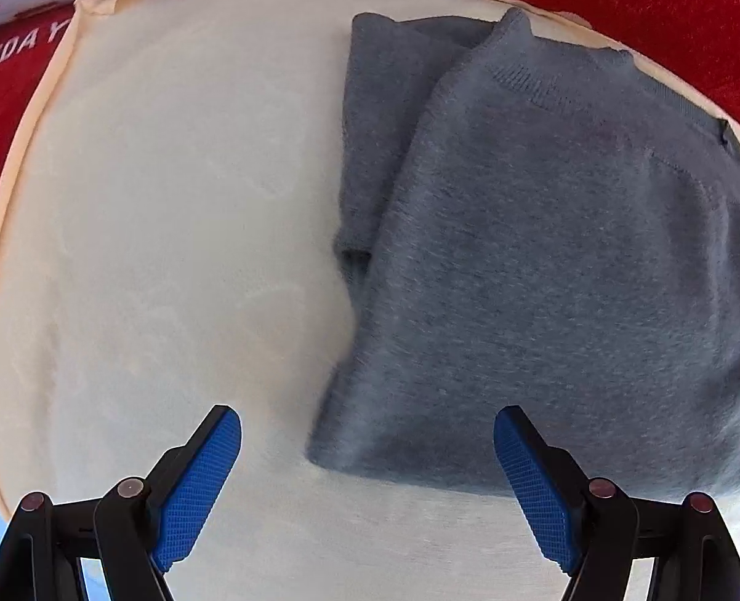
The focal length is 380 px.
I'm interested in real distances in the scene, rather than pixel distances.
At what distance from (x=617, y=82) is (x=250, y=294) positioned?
0.946 feet

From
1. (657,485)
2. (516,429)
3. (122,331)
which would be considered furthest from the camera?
(122,331)

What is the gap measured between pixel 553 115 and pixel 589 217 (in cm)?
6.6

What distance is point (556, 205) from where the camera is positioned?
0.559ft

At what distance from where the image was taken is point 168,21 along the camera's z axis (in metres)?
0.229

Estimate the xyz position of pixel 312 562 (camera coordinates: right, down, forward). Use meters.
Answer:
(-0.034, 0.159, 0.189)

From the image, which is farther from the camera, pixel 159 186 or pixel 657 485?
pixel 159 186

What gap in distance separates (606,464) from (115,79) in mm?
430

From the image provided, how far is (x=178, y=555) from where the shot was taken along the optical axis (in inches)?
2.45

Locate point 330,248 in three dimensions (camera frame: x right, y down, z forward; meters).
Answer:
(-0.022, -0.029, 0.210)

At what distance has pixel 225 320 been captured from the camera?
0.205 meters

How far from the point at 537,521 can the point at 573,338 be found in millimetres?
112

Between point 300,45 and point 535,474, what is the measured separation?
0.945 feet

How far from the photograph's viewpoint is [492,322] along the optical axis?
0.166 metres

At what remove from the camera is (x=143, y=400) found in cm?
19.6

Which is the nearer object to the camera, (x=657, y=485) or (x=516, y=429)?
(x=516, y=429)

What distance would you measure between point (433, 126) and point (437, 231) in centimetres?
5.8

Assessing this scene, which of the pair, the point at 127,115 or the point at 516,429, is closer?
the point at 516,429

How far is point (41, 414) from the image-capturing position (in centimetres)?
18.8

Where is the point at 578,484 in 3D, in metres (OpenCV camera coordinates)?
(0.048, 0.042, 0.070)

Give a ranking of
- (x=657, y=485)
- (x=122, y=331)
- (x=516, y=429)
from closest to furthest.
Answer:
(x=516, y=429)
(x=657, y=485)
(x=122, y=331)

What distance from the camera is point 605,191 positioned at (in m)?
0.170

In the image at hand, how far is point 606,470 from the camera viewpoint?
0.153 meters
